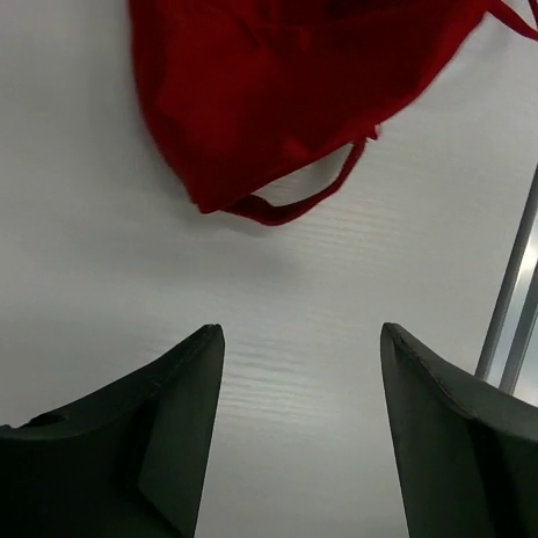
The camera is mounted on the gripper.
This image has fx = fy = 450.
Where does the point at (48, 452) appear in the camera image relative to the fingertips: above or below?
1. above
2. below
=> 2
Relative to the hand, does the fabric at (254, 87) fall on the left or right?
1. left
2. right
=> 1
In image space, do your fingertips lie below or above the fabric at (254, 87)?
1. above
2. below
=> 2
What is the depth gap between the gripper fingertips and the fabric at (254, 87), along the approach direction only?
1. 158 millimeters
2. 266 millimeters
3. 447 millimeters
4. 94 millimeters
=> 4
